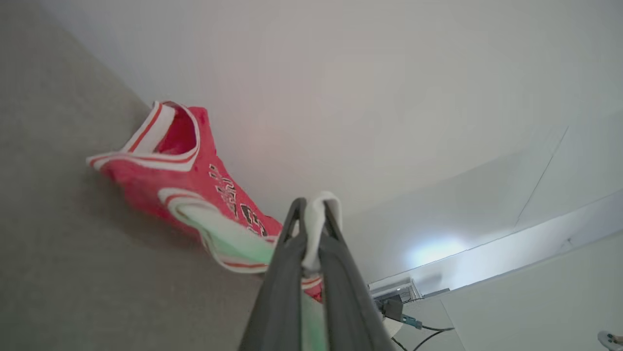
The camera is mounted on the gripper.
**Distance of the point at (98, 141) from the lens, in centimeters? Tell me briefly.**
The point at (98, 141) appears at a camera distance of 19.1 centimeters.

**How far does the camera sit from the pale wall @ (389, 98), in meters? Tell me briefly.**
The pale wall @ (389, 98) lies at roughly 0.495 meters from the camera.

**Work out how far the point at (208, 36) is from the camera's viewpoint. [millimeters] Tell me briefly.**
The point at (208, 36) lies at roughly 363 millimeters from the camera.

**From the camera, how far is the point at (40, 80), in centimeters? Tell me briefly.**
The camera is separated from the point at (40, 80) by 16.8 centimeters.

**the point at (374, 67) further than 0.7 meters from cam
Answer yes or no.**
No

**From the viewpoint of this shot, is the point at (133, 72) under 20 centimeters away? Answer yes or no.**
No

